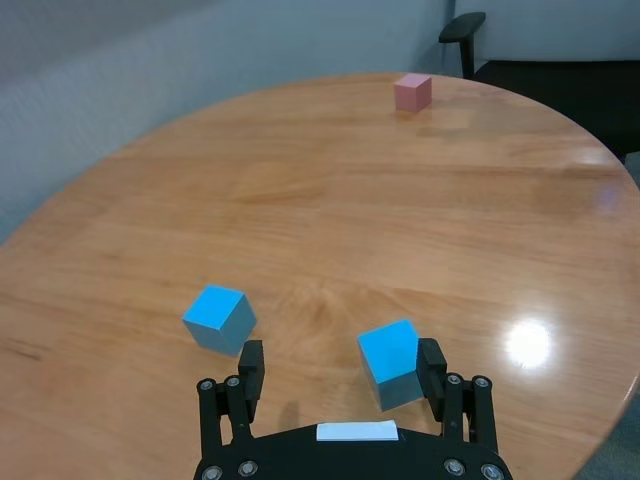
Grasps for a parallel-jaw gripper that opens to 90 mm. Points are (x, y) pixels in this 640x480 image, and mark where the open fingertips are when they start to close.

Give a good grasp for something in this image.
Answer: [[186, 352], [266, 308]]

